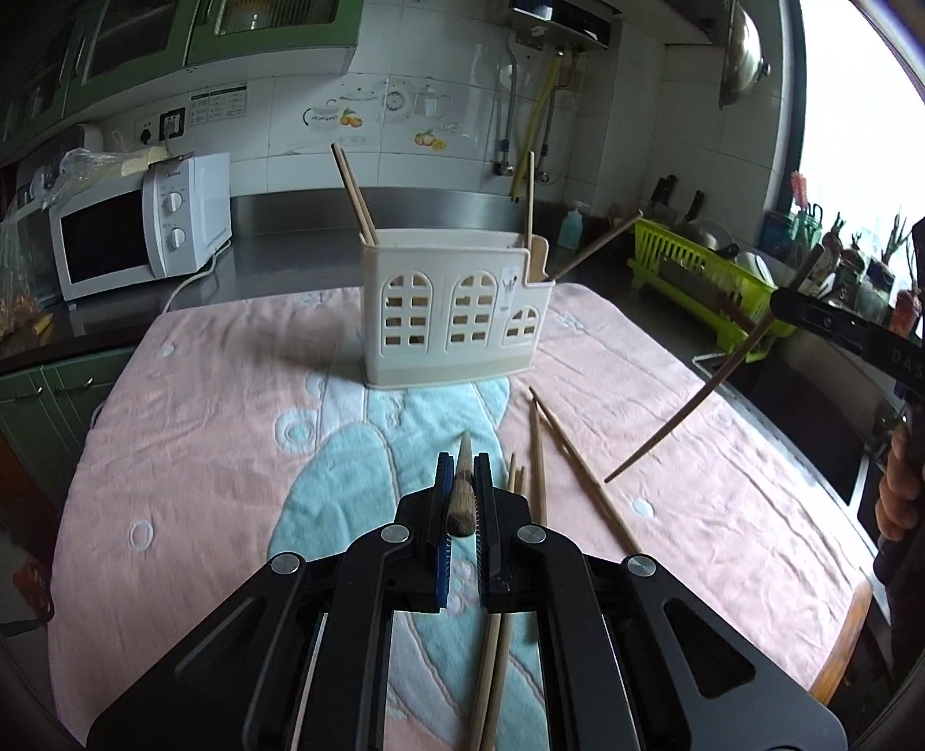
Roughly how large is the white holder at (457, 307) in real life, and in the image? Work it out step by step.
Real span ≈ 15.6 cm
Edges: (458, 229), (458, 382)
Apparent span = 382 - 229 = 153 px
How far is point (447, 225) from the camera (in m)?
1.05
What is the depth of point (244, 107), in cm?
61.6
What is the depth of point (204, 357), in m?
0.34
